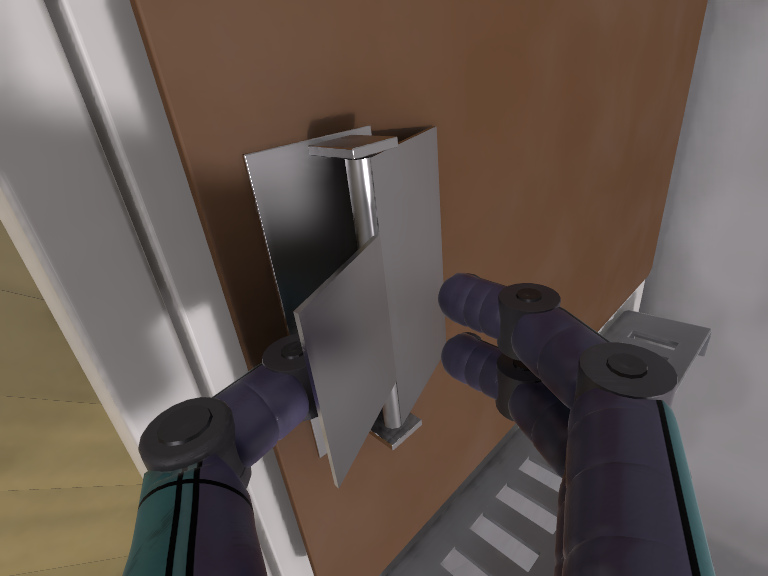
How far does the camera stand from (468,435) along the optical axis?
0.178 m

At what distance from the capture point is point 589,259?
0.225 meters

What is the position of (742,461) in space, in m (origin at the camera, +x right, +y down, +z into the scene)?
(0.360, 0.174, 0.427)

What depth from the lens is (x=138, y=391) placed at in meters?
0.102

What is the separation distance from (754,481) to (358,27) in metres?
0.564

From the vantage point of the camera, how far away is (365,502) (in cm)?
13.7

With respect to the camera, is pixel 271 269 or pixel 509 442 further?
pixel 509 442

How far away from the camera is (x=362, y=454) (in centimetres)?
12.9

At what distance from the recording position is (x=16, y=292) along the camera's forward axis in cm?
71.2

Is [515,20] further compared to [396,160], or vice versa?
[515,20]

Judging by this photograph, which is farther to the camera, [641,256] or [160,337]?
[641,256]

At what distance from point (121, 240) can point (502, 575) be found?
0.211 m

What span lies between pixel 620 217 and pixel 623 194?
0.014 metres

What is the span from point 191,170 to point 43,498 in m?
1.072

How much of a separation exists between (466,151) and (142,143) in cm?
8.4

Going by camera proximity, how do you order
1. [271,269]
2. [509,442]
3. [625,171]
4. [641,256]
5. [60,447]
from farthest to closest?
[60,447]
[641,256]
[509,442]
[625,171]
[271,269]

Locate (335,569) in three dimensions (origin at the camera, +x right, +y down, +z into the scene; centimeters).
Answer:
(-1.5, 9.0, 13.6)

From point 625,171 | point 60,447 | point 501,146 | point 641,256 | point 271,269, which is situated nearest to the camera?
point 271,269

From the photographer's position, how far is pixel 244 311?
0.287 feet

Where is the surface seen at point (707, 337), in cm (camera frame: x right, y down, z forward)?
(25.4, 3.9, 33.3)

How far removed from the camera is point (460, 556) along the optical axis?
260mm

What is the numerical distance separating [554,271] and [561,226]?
2.1 cm

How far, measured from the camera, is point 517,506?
31.2cm
